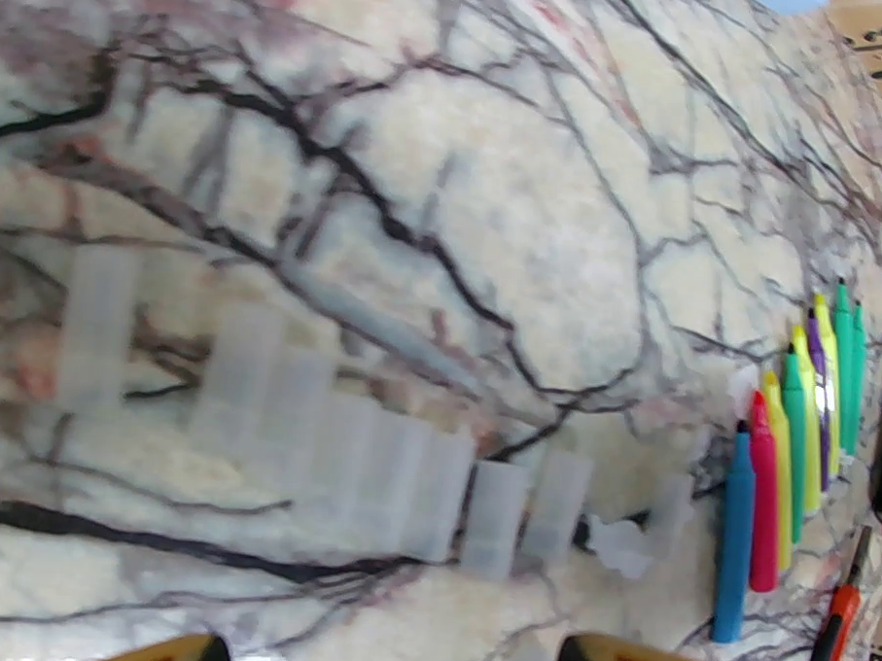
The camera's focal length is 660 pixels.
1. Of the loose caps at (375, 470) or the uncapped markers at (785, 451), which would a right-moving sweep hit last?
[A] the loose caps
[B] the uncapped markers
B
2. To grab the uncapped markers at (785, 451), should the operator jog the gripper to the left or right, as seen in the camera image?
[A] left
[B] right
B
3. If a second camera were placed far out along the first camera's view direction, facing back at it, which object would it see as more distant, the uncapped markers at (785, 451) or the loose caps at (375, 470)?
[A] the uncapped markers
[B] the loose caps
B
